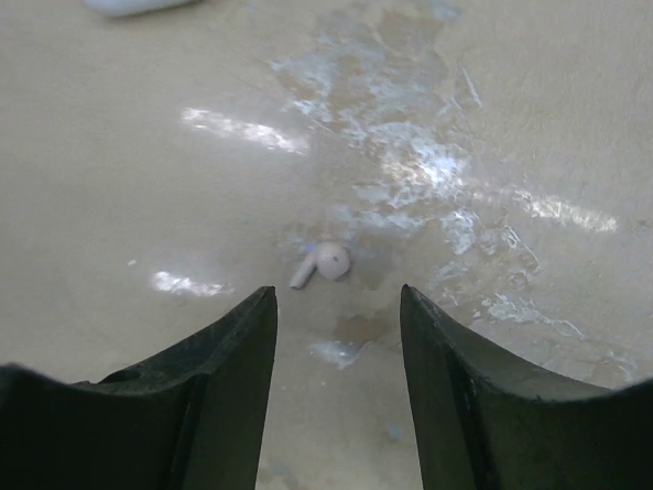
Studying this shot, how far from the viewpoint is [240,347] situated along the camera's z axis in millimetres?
95

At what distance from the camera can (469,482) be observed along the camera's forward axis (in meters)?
0.071

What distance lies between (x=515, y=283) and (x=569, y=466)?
167 mm

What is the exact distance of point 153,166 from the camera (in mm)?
222

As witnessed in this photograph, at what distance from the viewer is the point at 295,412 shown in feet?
0.714

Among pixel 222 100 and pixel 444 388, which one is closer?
pixel 444 388

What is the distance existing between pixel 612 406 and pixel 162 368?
0.070 metres

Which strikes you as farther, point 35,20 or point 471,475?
point 35,20

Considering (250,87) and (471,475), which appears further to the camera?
(250,87)

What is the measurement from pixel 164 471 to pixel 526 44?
8.42 inches

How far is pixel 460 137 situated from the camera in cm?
20.0

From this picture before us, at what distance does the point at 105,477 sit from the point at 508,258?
187 mm

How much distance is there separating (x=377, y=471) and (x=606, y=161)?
0.601 ft

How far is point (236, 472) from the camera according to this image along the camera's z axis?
9.2cm

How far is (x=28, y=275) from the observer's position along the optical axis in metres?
0.236

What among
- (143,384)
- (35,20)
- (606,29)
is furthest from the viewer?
(35,20)

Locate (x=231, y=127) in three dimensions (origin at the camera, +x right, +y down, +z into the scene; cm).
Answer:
(-4.7, -5.8, 21.5)

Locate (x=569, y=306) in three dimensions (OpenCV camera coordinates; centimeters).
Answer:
(11.3, 2.9, 19.6)

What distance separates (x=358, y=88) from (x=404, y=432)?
0.168 metres

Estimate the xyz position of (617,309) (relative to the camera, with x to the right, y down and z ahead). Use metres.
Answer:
(0.134, 0.030, 0.193)

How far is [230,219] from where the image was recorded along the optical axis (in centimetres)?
21.8

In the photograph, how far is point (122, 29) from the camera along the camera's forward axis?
0.221 metres

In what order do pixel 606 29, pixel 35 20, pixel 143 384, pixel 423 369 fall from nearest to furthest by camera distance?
1. pixel 143 384
2. pixel 423 369
3. pixel 606 29
4. pixel 35 20
